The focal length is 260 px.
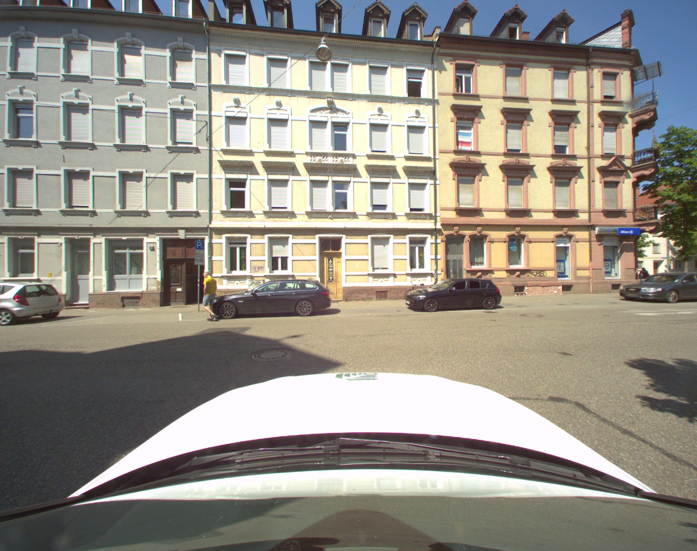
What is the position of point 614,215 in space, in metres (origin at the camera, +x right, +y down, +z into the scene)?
(17.36, -3.80, 17.34)

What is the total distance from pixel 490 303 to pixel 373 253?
7030 millimetres

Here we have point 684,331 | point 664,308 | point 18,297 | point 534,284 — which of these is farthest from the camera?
point 534,284

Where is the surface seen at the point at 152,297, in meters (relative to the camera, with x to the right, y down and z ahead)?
(-10.97, 1.30, 14.27)

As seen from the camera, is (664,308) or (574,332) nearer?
(574,332)

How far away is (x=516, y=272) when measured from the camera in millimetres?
16675

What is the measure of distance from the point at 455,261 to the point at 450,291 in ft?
19.8

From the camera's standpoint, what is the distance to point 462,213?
53.9ft

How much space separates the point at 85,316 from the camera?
38.8ft

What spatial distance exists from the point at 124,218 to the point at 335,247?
12.9 m

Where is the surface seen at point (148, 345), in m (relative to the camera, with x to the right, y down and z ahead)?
(-4.69, 1.61, 5.98)

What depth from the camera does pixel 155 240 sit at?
1435 centimetres

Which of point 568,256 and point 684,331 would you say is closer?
point 684,331

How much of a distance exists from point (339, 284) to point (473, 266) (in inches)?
341

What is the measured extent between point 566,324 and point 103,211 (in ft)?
69.6

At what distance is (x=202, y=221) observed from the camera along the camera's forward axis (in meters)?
14.7

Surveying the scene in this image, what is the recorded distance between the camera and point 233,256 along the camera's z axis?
704 inches

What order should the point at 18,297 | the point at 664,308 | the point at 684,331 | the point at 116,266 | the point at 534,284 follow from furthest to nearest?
the point at 534,284, the point at 116,266, the point at 664,308, the point at 18,297, the point at 684,331

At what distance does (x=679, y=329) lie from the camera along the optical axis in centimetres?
648

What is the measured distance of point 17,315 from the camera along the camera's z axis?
9737 millimetres

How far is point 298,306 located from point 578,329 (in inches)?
348

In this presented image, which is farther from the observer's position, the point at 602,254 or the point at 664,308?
the point at 602,254

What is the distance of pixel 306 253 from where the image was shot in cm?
1533
